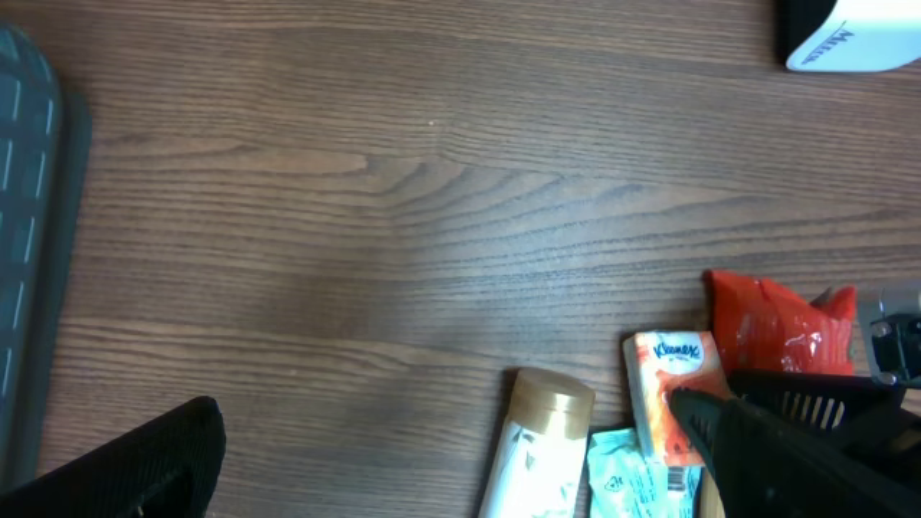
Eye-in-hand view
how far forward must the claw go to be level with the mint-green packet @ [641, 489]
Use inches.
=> 4.7 in.
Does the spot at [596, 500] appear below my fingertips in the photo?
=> Yes.
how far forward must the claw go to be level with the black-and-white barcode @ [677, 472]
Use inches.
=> 5.1 in.
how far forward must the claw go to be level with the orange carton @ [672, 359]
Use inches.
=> 6.2 in.
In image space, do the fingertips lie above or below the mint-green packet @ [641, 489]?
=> Above.
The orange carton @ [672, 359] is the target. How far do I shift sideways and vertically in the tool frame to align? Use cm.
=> Right by 12.9 cm, down by 10.7 cm.
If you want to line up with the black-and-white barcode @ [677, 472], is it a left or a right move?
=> Right.
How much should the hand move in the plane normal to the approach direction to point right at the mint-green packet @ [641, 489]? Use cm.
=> Right by 10.9 cm, down by 17.6 cm.
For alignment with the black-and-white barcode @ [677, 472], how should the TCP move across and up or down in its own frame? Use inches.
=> Right by 5.2 in, down by 6.7 in.
